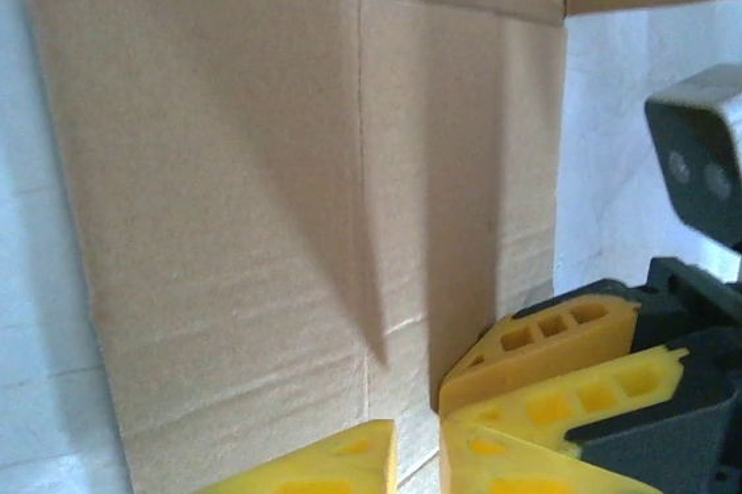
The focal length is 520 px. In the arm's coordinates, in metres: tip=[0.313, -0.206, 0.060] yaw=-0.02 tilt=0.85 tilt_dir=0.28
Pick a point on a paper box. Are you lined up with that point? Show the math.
Paper box: at (291, 199)
Where the gripper would land if it went straight down: (285, 376)
Offset right in the image ≈ 0.003 m
Offset up in the image ≈ 0.041 m
Image right, in the arm's axes = (cos(yaw), sin(yaw)) = (cos(-0.02), sin(-0.02)) = (1.000, -0.020)
Image up, in the arm's axes = (-sin(yaw), cos(yaw)) = (0.020, 1.000)
Move = offset right × image right + offset up × image up = 0.003 × (1.000, -0.020) + 0.041 × (0.020, 1.000) = (0.004, 0.041) m
Target = tip + move = (0.313, -0.206) + (0.004, 0.041) = (0.317, -0.165) m
Distance to move = √(0.004² + 0.041²) = 0.041 m
Lined up (within 0.02 m)? 0.041 ≥ 0.02, so no
